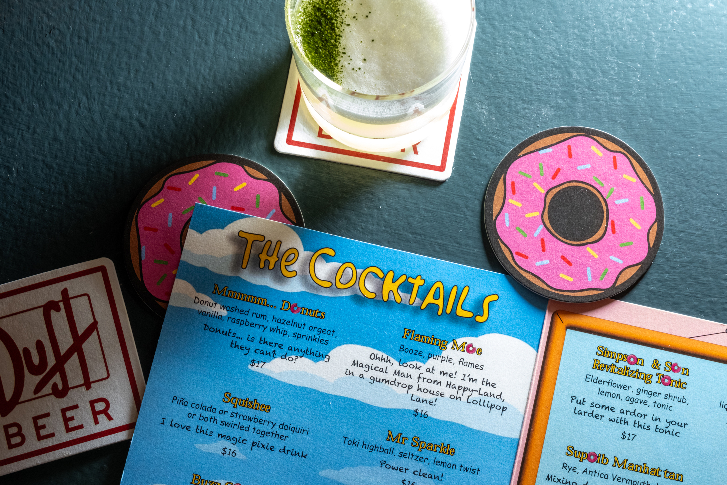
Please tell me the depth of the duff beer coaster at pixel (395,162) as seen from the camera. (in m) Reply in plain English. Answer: The camera is separated from the duff beer coaster at pixel (395,162) by 0.300 m.
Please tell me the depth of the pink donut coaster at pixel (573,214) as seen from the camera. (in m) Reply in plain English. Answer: The camera is separated from the pink donut coaster at pixel (573,214) by 0.295 m.
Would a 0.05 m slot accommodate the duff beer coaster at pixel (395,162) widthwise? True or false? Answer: False
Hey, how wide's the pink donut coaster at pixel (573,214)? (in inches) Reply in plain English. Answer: Edge to edge, the pink donut coaster at pixel (573,214) spans 3.7 in.
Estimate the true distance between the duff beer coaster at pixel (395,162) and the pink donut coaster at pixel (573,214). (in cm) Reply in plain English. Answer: The distance of the duff beer coaster at pixel (395,162) from the pink donut coaster at pixel (573,214) is about 9.8 cm.
